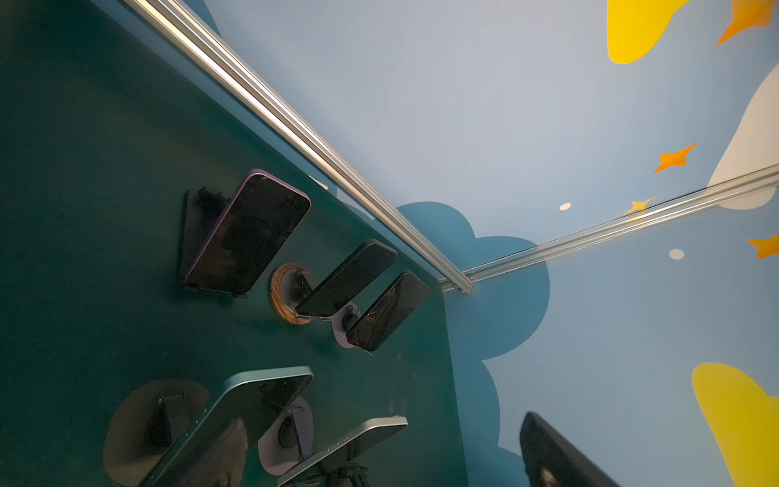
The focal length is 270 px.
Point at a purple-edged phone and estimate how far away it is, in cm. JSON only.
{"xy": [266, 208], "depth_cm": 27.0}
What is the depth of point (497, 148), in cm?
51.6
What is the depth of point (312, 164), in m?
0.50
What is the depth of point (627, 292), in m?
0.69
